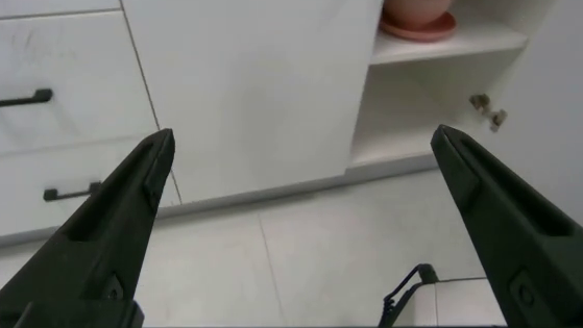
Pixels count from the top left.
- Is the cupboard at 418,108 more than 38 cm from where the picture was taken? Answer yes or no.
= Yes.
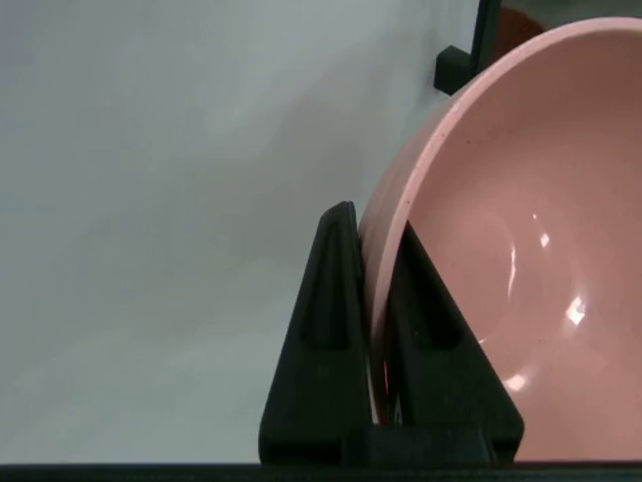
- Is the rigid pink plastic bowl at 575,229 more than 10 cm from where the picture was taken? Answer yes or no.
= Yes.
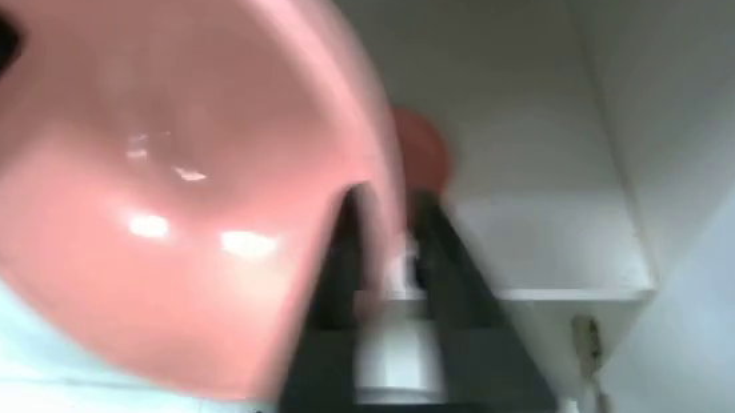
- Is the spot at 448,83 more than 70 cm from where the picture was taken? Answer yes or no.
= No.
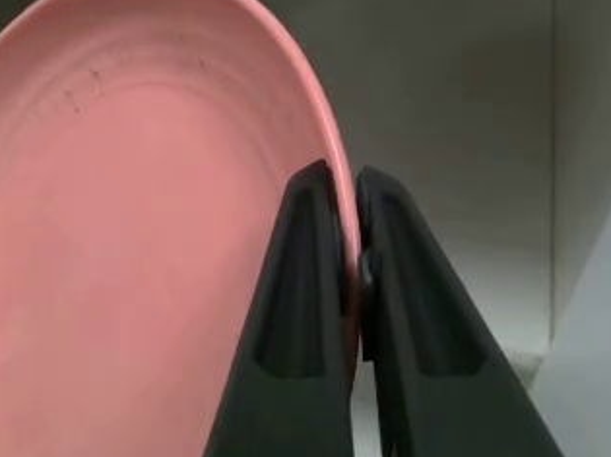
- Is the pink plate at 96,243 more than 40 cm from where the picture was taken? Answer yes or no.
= No.
